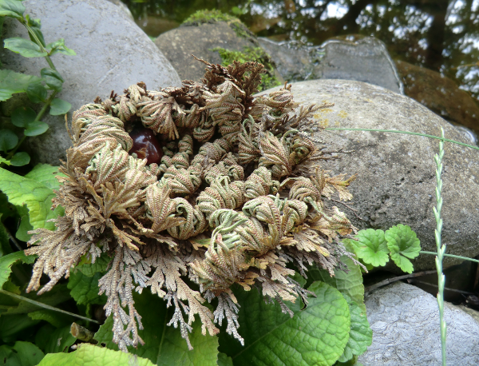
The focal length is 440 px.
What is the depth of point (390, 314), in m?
0.271
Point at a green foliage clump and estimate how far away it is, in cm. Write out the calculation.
Pixel: (387, 247)
Opposite edges: (345, 240), (420, 248)
Span in the image = sqrt((420 - 345)^2 + (248 - 240)^2) = 75 px
Real span ≈ 4.7 cm
Distance from the camera = focal length * real span / span in the image = 440 * 4.7 / 75 = 27.6 cm
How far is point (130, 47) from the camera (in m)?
0.306
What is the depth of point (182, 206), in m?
0.199
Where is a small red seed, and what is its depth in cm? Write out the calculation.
Pixel: (146, 145)
Opposite edges: (134, 129), (159, 163)
Span in the image = sqrt((159 - 134)^2 + (163 - 129)^2) = 42 px
Real span ≈ 2.2 cm
Distance from the camera = focal length * real span / span in the image = 440 * 2.2 / 42 = 23.0 cm
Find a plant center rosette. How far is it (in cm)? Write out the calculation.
Pixel: (195, 199)
Opposite edges: (33, 232), (351, 177)
Span in the image = sqrt((351 - 33)^2 + (232 - 177)^2) = 323 px
Real span ≈ 15.0 cm
Distance from the camera = focal length * real span / span in the image = 440 * 15.0 / 323 = 20.4 cm
